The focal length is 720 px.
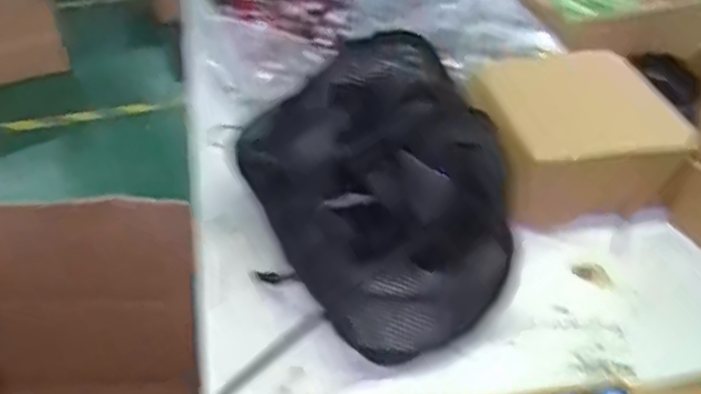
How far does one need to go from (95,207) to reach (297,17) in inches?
12.68

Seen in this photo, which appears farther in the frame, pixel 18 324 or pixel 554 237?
pixel 18 324

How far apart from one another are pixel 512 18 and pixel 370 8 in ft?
0.508

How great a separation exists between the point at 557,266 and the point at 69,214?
388 mm

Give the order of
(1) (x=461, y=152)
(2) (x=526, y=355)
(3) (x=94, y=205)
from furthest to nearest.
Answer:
(3) (x=94, y=205) > (1) (x=461, y=152) > (2) (x=526, y=355)

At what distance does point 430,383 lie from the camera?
0.425 m

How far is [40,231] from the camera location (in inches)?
23.56

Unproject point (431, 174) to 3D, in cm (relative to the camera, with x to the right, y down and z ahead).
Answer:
(5.4, -1.5, 48.2)

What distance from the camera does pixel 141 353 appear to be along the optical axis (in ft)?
2.371

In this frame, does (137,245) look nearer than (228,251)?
No

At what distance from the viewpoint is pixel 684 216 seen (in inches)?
21.18

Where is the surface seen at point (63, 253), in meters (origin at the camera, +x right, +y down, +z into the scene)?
(-0.245, 0.048, 0.617)

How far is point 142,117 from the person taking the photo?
2.404 meters

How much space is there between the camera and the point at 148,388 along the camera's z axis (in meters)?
0.752

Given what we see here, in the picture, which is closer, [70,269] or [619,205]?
[619,205]

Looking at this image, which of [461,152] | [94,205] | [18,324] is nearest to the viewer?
[461,152]

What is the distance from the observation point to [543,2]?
761 mm

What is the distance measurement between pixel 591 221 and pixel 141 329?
0.429 m

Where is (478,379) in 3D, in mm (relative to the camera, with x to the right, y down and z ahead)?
(76, 108, 427)

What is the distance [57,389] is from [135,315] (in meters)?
0.142

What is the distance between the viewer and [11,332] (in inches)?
27.04

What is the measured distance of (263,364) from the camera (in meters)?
0.393

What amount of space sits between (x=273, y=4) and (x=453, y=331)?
19.16 inches
